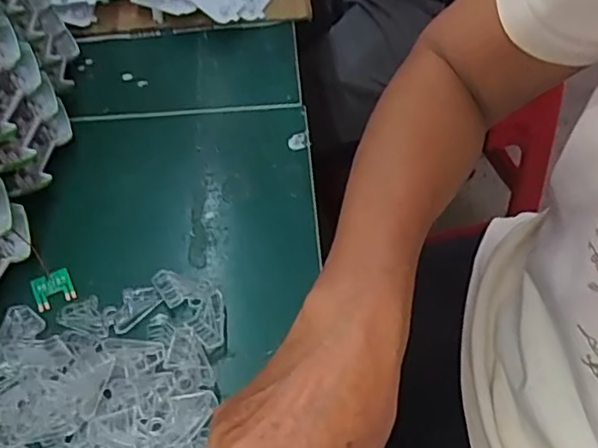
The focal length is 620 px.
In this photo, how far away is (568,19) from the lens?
0.971 feet

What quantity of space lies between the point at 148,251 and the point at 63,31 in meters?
0.27

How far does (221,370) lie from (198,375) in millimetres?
18

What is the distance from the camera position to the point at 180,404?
0.34 metres

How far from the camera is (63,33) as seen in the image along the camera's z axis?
562mm

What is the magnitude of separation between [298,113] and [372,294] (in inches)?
10.59

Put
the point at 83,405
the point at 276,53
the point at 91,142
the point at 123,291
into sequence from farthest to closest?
the point at 276,53 > the point at 91,142 > the point at 123,291 > the point at 83,405

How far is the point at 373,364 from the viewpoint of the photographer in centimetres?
26.4

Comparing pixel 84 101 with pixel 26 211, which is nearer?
pixel 26 211

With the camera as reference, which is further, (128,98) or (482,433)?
(128,98)

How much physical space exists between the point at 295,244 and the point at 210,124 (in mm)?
149

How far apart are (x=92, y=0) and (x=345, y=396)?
20.11 inches

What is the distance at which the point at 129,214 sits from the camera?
458mm

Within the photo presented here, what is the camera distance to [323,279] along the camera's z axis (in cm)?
30.1

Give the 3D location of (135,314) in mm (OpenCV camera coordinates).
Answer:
(-105, 58, 394)

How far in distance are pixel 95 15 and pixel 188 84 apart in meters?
0.16

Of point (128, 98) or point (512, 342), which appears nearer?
point (512, 342)

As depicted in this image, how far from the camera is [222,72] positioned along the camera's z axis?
1.834ft

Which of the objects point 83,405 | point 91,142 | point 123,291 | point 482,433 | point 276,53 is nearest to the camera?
point 83,405

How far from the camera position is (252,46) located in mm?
600

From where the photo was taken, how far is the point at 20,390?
0.35 meters

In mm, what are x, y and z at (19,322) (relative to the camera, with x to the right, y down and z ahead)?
(-178, 63, 392)

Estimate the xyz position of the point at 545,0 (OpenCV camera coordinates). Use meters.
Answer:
(0.118, -0.108, 0.296)
